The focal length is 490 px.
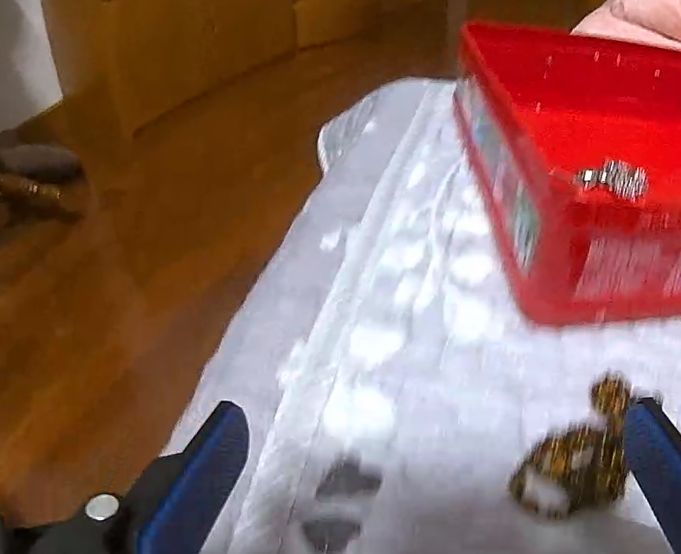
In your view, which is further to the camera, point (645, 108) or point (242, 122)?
point (242, 122)

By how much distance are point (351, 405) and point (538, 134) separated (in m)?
0.246

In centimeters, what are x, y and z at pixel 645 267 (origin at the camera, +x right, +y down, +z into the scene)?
(11.8, -0.3, 16.2)

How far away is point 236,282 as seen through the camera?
950mm

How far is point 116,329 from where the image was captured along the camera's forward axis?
0.889 m

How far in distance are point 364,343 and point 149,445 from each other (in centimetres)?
66.5

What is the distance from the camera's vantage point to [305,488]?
0.151 m

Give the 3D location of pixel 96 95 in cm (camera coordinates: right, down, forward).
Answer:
(-78.5, -54.1, 129.7)

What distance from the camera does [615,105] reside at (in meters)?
0.330

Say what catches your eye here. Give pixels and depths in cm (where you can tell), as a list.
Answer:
- red plastic box [671, 251]: 15.5 cm
- brown bead bracelet [565, 474]
- wooden floor [64, 299]: 96.2 cm
- silver chain [612, 178]

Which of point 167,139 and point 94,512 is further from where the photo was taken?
point 167,139

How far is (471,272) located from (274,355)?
9.7 centimetres

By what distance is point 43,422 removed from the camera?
2.461ft

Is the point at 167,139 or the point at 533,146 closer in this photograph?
the point at 533,146

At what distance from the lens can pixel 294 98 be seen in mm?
1483

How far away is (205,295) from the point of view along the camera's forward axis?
0.933m

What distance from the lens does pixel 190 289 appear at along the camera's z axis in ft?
3.109

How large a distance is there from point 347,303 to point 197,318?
74.1cm
